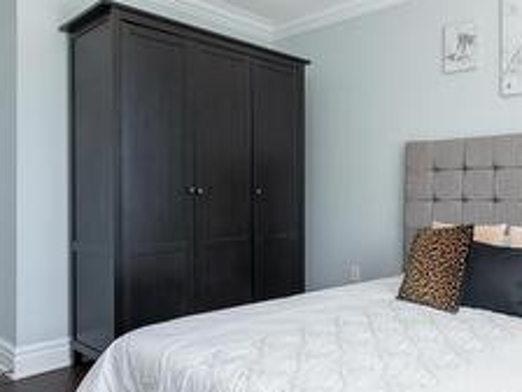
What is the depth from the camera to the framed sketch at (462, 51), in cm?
318.2
